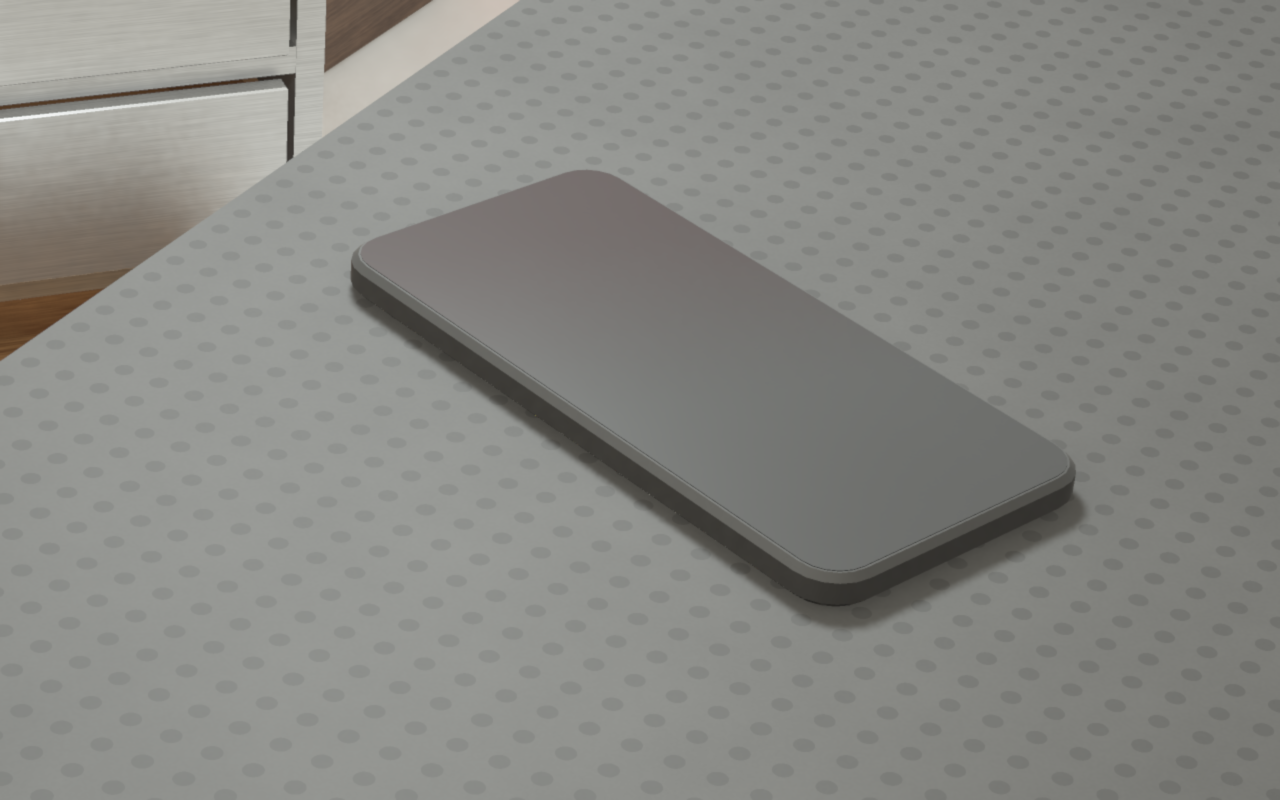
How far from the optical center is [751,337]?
0.727m

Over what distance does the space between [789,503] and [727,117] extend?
0.182 meters

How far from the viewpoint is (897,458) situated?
690 mm

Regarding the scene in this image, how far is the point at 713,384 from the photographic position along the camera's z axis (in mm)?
709

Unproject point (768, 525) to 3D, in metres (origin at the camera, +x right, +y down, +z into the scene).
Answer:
(0.025, 0.025, 0.666)

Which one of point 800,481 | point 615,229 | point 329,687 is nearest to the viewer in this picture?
point 329,687

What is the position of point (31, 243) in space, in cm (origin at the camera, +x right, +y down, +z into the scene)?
(-32.0, -8.2, 178.1)

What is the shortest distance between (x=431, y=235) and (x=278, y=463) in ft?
0.288

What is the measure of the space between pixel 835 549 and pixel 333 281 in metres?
0.149

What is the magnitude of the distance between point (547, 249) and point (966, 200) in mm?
112

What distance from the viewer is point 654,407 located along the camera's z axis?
70.0 cm

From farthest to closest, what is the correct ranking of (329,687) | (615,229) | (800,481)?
(615,229), (800,481), (329,687)

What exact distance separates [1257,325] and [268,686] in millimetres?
261

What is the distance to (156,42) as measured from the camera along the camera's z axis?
1.747 meters

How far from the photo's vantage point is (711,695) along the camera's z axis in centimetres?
63.1

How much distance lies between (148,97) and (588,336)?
1.086 metres

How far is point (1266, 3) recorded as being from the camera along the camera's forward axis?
35.94 inches

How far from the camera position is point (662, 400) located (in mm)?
702

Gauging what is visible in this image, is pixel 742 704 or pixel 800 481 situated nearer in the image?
pixel 742 704

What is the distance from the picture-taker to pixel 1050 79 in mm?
863

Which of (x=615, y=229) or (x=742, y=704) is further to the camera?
(x=615, y=229)

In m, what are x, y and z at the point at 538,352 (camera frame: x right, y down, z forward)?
(-0.021, -0.010, 0.715)

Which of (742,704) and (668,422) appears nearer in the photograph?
(742,704)
